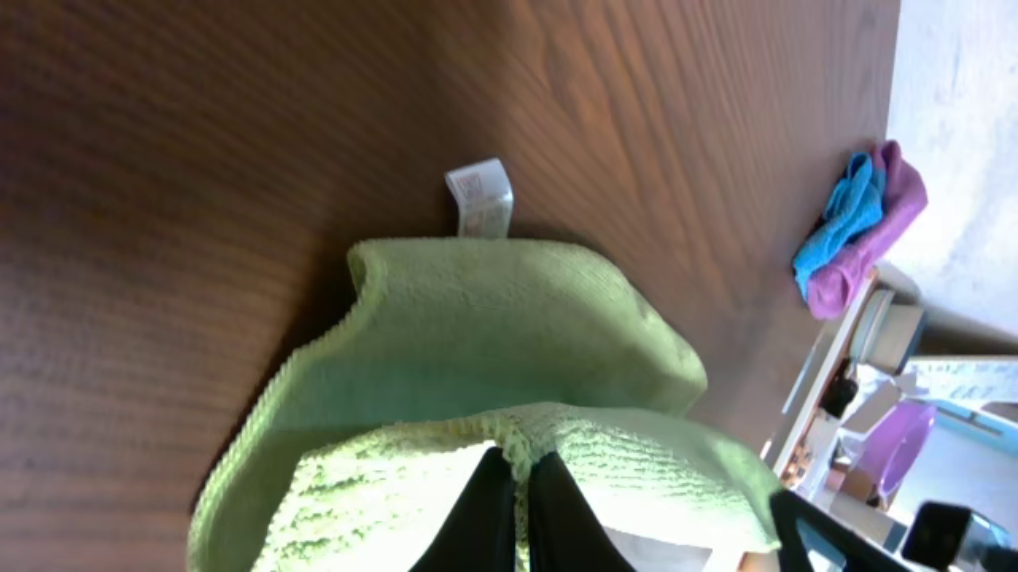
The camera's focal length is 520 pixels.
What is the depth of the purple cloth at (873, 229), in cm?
61.0
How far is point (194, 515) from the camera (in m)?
0.132
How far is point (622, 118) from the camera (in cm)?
21.0
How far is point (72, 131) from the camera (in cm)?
8.9
